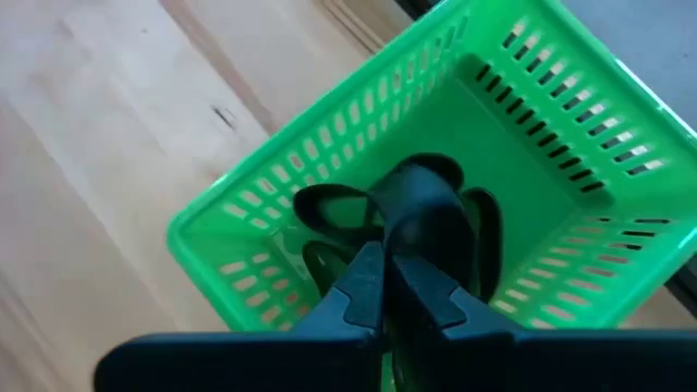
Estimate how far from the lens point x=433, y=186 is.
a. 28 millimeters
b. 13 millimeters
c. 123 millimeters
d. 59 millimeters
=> c.
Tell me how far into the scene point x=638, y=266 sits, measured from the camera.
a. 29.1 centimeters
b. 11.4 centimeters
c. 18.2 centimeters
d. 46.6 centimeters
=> b.
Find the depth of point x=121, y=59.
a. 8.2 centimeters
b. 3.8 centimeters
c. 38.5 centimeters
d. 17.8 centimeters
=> d.
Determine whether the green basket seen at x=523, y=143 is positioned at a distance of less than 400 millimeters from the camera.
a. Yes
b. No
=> a.
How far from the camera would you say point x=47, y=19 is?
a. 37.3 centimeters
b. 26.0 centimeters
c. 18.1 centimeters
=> c.
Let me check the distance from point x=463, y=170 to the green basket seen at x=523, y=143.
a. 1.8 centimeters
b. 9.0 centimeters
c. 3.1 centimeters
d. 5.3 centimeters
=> c.
